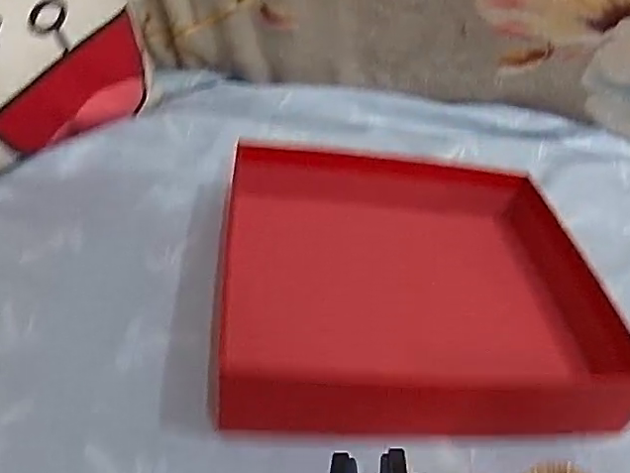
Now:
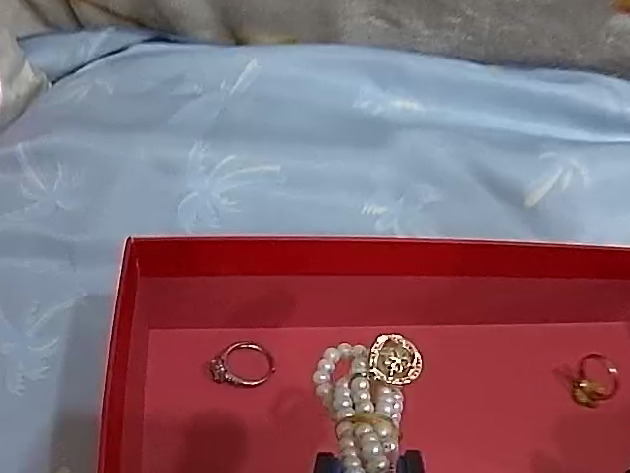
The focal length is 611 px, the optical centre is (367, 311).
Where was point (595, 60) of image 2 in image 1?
[493, 96]
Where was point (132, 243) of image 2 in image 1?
[240, 143]
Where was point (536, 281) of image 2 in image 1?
[432, 182]
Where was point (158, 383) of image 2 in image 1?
[243, 213]
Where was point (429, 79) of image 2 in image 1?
[389, 106]
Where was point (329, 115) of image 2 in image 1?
[332, 121]
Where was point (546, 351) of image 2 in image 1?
[441, 223]
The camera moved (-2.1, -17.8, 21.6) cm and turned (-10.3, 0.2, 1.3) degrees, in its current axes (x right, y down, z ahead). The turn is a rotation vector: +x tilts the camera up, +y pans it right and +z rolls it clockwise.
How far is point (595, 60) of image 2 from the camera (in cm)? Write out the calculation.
Match in image 1: (493, 96)
Lens distortion: too large to triangulate
Depth by eye ≈ 35.6 cm
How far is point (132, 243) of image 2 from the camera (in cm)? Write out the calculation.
Match in image 1: (240, 143)
Lens distortion: too large to triangulate
Depth by eye ≈ 19.5 cm
